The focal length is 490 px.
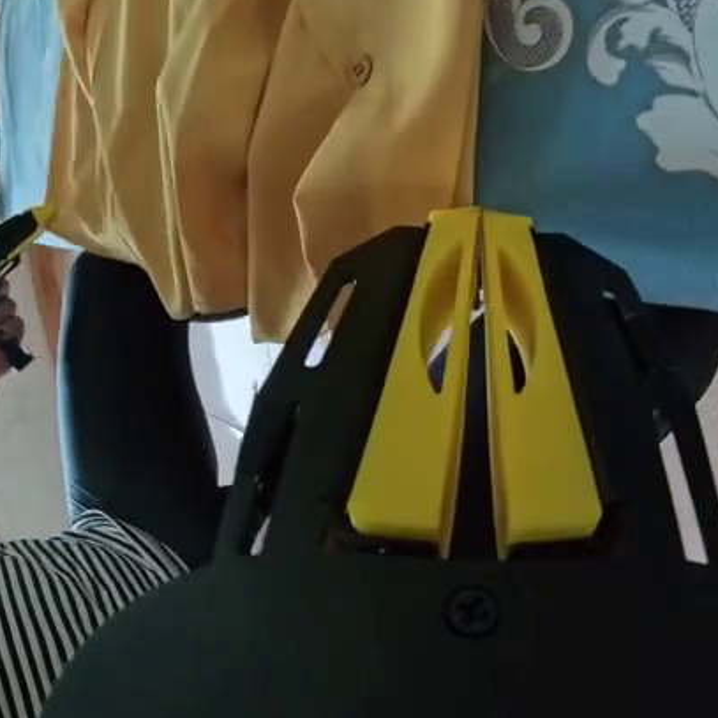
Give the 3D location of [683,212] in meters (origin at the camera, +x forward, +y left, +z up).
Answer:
(0.145, -0.116, 0.048)

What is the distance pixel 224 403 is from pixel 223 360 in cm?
16.6

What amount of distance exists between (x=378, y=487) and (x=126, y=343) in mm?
594

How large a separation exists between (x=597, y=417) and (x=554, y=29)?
163 mm

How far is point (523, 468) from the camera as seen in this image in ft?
0.23

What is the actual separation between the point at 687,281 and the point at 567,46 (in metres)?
0.10

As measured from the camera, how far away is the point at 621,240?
166 mm

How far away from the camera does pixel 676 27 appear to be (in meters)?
0.12

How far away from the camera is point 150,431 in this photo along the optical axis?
0.56 meters

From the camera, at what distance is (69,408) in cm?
57.2

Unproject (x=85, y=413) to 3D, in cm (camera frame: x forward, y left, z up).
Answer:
(56.2, 32.4, -7.8)

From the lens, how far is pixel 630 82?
0.457 feet

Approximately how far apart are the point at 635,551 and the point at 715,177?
0.473ft

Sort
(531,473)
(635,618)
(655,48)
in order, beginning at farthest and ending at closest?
(655,48), (531,473), (635,618)

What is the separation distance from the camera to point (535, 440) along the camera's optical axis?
71 millimetres

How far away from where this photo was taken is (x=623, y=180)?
6.12 inches

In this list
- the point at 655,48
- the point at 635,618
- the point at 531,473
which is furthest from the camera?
the point at 655,48

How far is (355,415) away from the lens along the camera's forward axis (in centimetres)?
7.8

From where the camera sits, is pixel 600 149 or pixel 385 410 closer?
pixel 385 410

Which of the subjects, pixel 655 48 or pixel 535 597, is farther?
pixel 655 48

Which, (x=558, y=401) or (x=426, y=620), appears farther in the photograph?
(x=558, y=401)

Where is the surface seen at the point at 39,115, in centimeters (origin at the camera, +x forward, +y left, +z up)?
(68.9, 56.1, 35.7)
